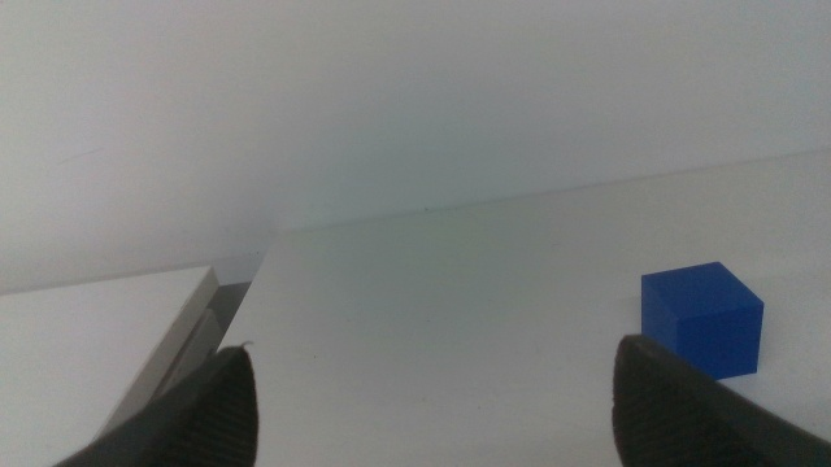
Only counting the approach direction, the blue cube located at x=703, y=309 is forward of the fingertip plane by 19.5 centimetres.
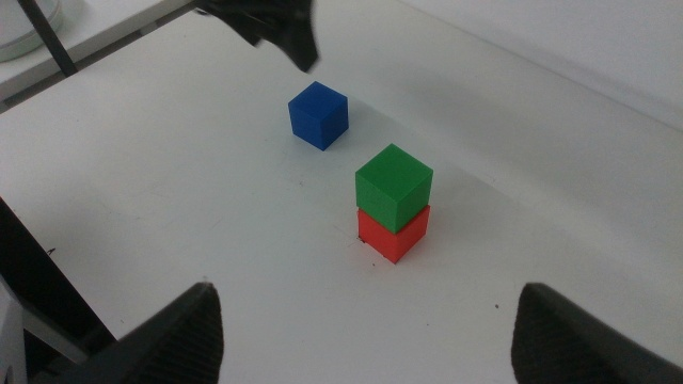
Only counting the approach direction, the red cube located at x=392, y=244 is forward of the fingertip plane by 31.8 centimetres.
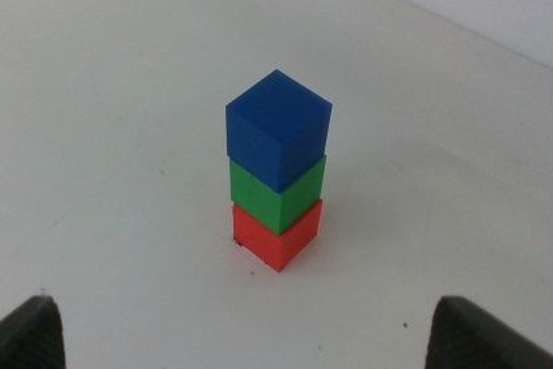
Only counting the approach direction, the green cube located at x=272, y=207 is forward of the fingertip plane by 29.2 centimetres.
